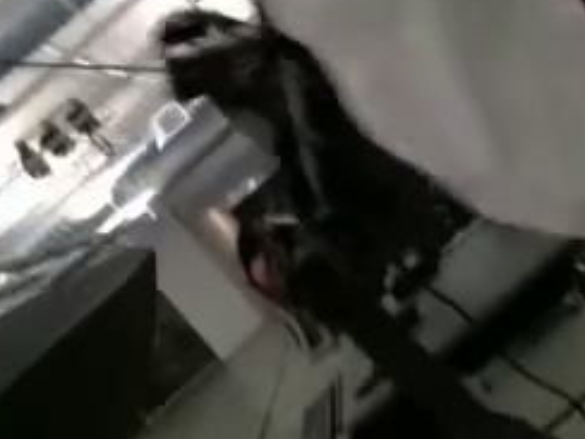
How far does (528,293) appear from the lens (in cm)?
114.1

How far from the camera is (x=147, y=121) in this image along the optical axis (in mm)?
4997

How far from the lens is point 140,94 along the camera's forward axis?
492.5 centimetres

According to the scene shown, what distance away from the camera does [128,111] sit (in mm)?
4922

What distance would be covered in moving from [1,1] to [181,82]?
344.1 cm

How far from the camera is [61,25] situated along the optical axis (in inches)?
140.80

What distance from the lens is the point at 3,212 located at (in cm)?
477.1

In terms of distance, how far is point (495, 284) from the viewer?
120.1 centimetres

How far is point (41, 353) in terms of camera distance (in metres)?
0.08

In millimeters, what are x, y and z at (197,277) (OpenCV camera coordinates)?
(-620, 369, 5255)

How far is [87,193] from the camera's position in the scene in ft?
16.12

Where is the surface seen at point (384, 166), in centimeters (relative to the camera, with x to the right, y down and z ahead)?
(5.4, -3.2, 45.8)

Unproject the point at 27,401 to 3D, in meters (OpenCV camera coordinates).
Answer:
(-0.024, 0.016, 0.073)
